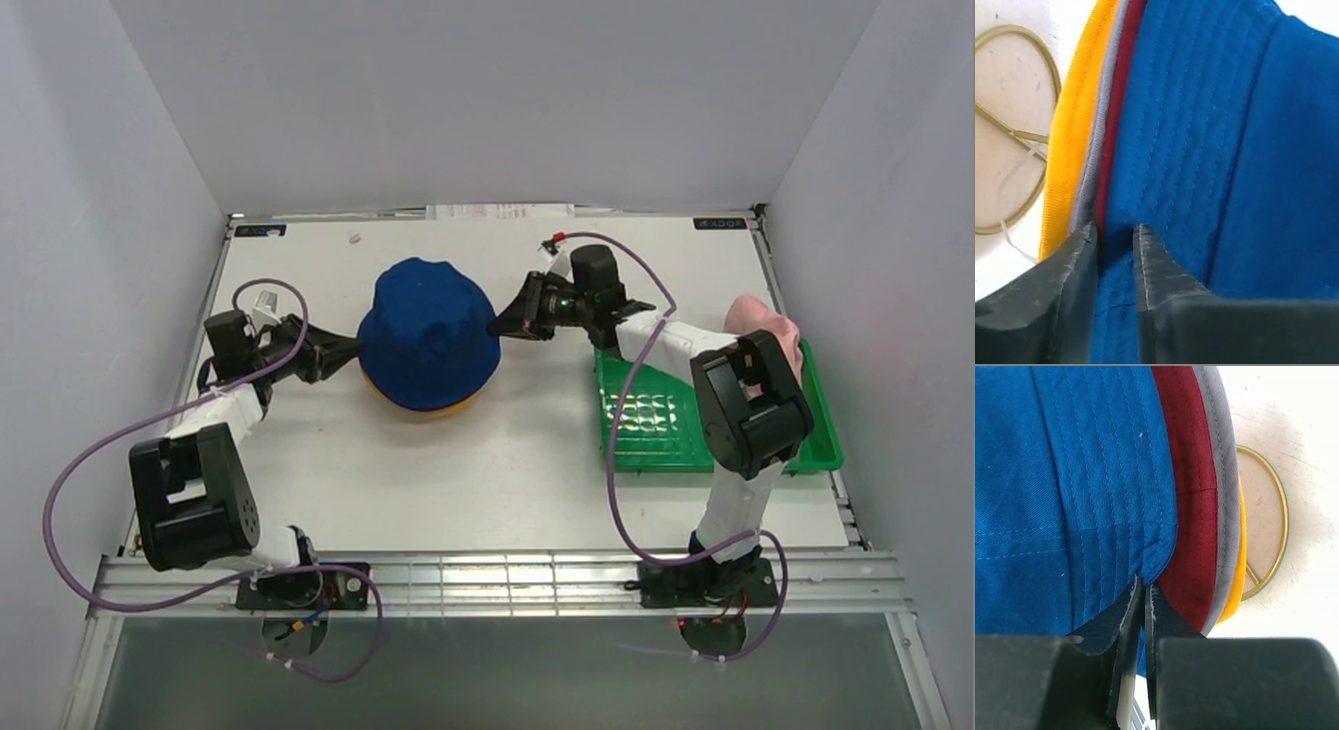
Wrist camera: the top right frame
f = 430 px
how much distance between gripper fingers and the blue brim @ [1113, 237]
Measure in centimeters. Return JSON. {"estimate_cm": 0.6}
